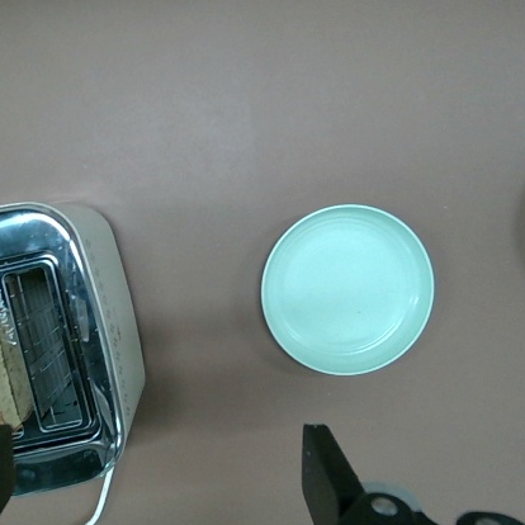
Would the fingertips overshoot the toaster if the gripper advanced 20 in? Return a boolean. True
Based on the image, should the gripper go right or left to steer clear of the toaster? right
